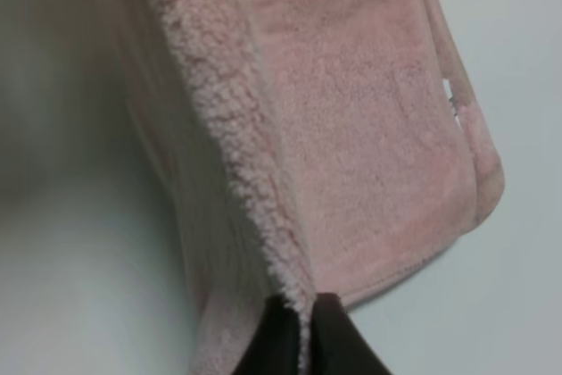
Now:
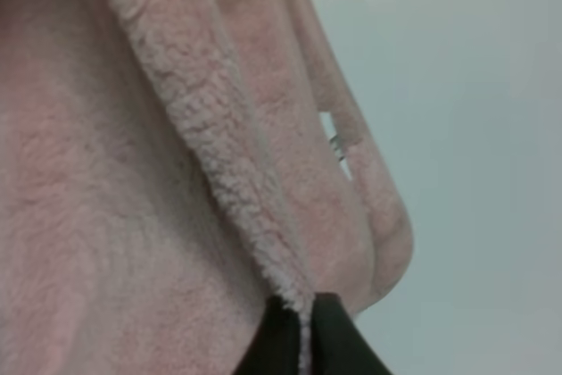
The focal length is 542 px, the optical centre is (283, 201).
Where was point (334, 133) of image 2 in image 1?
[451, 95]
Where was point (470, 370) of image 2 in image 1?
[541, 288]
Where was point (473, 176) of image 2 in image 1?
[549, 137]
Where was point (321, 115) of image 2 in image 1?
[443, 81]
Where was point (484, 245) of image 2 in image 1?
[555, 192]
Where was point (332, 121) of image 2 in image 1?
[450, 86]
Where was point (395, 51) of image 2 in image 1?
[496, 38]
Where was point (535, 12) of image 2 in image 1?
out of view
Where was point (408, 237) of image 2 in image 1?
[501, 178]
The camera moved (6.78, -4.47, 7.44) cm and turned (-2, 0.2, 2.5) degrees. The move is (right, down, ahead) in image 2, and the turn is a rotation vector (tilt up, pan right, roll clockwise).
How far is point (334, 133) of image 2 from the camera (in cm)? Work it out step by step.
Same point in image 1: (451, 95)
Lens distortion: small
Corrected for the turn = (451, 95) rotated by (2, -0.2, -2.5) degrees = (445, 68)
Shift in x = 445 − 334 = 111 px
Pixels from centre = 445 − 283 = 162 px
Depth = (focal length × move right − pixels from centre × move ahead) / shift = (542 × 6.78 − 162 × 7.44) / 111 = (3674.76 − 1205.28) / 111 = 2469.48 / 111 = 22.2 cm
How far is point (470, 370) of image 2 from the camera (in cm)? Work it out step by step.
Same point in image 1: (541, 288)
Lens distortion: small
Corrected for the turn = (541, 288) rotated by (2, -0.2, -2.5) degrees = (541, 257)
Shift in y = 257 − 370 = -113 px
Pixels from centre = 257 − 201 = 56 px
Depth = (focal length × move down − pixels from centre × move ahead) / shift = (542 × (-4.47) − 56 × 7.44) / (-113) = (-2422.74 − 416.64) / (-113) = -2839.38 / (-113) = 25.1 cm
